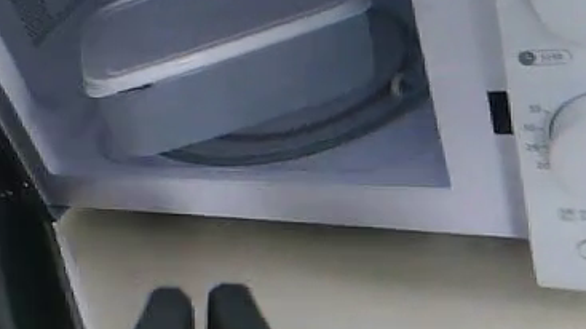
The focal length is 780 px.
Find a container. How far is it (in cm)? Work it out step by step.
Location: (253, 40)
Endpoints: (87, 91), (369, 4)
Apparent size = √((369 - 87)² + (91 - 4)²) = 295 px
Actual size ≈ 17.4 cm
Distance from the camera = focal length × actual size / apparent size = 780 × 17.4 / 295 = 46.0 cm
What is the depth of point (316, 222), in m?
0.464
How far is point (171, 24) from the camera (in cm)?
50.7
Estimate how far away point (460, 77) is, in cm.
35.6
